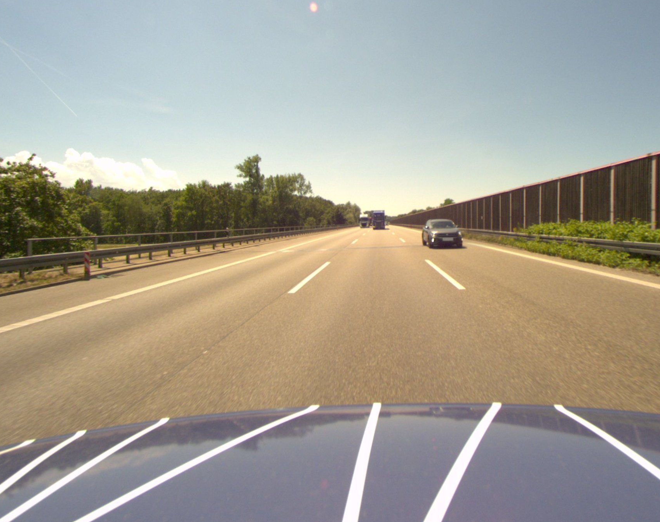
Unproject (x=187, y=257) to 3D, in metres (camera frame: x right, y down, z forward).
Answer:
(-6.60, -0.28, 18.08)

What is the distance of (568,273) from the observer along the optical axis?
930 cm

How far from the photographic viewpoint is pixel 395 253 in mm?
17480

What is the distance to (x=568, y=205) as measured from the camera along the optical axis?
14.8 m

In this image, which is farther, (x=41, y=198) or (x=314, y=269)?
(x=41, y=198)

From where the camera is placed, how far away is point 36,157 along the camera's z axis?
18.7 m

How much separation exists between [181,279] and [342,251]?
976cm

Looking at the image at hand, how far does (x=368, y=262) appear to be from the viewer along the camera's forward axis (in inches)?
555

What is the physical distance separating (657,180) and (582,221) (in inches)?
169

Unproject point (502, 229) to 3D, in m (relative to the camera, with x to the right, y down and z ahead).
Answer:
(12.31, -2.23, 23.54)

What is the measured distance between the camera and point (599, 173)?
12.4m

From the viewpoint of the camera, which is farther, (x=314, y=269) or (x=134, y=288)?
(x=314, y=269)

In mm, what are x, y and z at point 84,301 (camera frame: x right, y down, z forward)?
(-5489, 847, 9063)

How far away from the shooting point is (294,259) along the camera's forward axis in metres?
16.4

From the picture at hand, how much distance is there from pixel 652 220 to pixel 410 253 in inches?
374

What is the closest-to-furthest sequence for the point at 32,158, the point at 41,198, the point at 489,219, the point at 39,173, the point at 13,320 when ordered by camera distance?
the point at 13,320, the point at 41,198, the point at 39,173, the point at 32,158, the point at 489,219

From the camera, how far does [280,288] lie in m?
9.48

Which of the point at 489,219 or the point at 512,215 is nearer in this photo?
the point at 512,215

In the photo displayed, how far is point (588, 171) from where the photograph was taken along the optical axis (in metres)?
13.0

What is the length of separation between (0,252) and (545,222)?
23480mm

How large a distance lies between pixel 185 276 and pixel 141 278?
1.34 m

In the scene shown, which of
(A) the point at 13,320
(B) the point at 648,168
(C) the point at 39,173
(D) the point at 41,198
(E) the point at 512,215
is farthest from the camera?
(E) the point at 512,215

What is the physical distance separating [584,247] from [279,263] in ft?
38.0
